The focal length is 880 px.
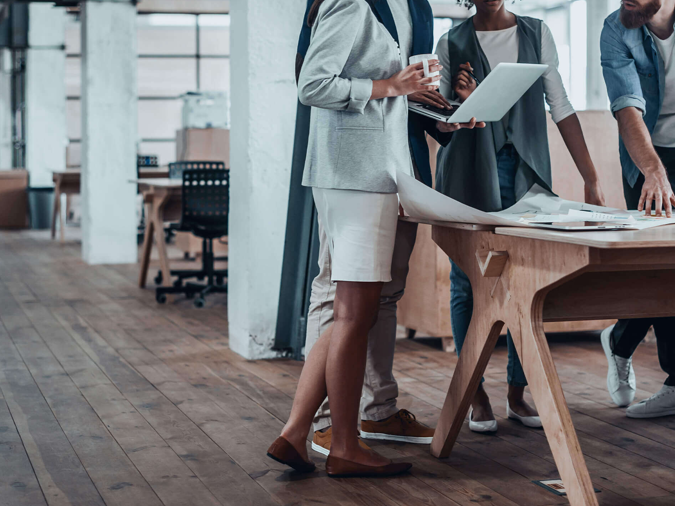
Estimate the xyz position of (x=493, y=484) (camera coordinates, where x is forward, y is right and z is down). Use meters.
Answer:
(2.13, 0.38, 0.56)

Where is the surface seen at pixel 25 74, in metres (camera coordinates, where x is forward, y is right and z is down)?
(12.47, -4.41, -2.53)

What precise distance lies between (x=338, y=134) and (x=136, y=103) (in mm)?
5863

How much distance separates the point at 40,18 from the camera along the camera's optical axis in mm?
11488

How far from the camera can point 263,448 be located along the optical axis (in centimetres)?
245

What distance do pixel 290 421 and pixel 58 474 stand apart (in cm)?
61

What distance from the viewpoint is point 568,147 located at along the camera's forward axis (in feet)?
8.13

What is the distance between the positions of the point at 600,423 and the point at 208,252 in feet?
11.6

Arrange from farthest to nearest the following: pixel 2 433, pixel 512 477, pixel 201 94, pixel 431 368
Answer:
pixel 201 94, pixel 431 368, pixel 2 433, pixel 512 477

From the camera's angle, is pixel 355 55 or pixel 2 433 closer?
pixel 355 55

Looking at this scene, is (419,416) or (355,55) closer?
(355,55)

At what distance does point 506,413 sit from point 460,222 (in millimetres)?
1051

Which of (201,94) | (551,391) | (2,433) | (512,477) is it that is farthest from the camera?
(201,94)

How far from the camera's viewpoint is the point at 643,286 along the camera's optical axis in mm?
1905

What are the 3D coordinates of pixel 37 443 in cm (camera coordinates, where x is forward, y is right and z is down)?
(249, -85, 54)

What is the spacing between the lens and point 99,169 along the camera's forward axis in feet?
24.4

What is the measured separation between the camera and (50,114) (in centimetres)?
1176

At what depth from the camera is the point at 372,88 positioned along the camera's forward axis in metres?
1.98

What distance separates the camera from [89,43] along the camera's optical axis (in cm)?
732

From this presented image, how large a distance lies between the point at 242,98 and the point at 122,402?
1.43 metres

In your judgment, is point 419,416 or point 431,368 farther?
point 431,368

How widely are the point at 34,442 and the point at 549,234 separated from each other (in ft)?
5.34

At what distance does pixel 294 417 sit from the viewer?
2.14m
